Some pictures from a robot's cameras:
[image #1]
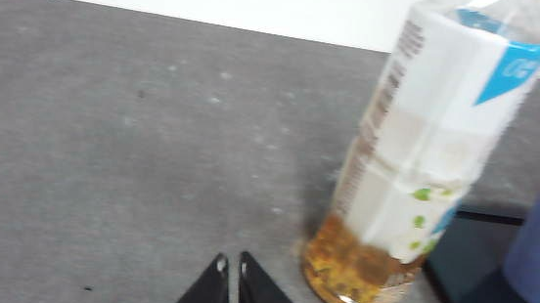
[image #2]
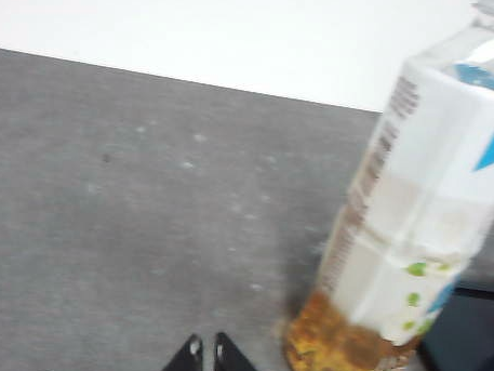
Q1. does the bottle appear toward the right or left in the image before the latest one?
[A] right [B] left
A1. [A] right

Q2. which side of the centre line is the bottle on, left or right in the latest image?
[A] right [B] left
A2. [A] right

